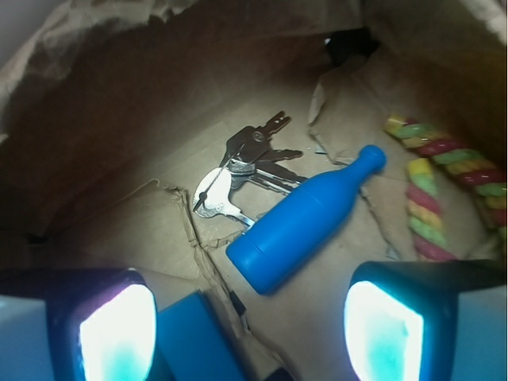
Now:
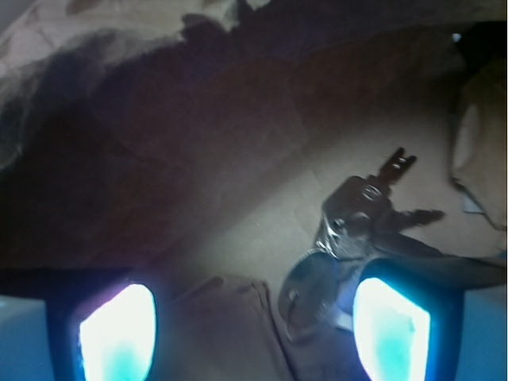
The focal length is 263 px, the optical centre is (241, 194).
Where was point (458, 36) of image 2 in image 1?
[328, 40]
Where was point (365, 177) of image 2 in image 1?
[256, 127]
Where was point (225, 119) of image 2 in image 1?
[165, 78]
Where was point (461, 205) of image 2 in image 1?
[313, 148]
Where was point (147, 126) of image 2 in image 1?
[114, 74]
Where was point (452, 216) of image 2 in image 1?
[307, 154]
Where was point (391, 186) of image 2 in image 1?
[272, 134]
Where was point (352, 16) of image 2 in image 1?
[241, 23]
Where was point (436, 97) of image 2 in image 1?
[309, 80]
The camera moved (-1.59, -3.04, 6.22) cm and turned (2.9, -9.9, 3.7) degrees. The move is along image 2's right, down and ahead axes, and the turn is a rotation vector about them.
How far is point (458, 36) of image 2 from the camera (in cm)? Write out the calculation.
Same point in image 1: (328, 40)
Lens distortion: too large to triangulate
Depth by eye ≈ 10.6 cm
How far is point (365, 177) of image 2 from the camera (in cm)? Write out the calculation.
Same point in image 1: (256, 127)
Lens distortion: small
Corrected for the turn = (256, 127) rotated by (-2.9, 9.9, -3.7) degrees = (298, 137)
Parallax in x = 298 - 365 = -67 px
Pixels from centre = 298 - 241 = 57 px
Depth = (focal length * move right - pixels from centre * move ahead) / parallax = (263 * (-1.59) - 57 * 6.22) / (-67) = (-418.17 - 354.54) / (-67) = -772.71 / (-67) = 11.5 cm
